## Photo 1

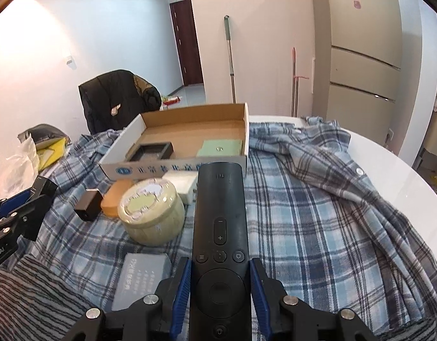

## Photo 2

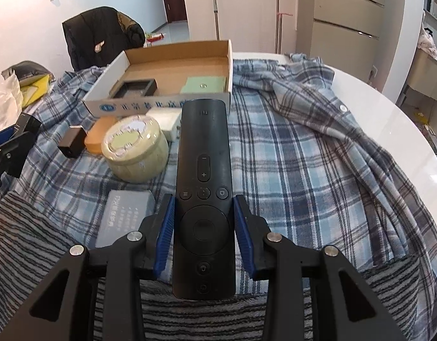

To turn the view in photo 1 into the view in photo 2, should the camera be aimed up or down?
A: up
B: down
B: down
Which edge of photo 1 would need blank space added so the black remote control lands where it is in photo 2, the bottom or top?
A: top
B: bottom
B: bottom
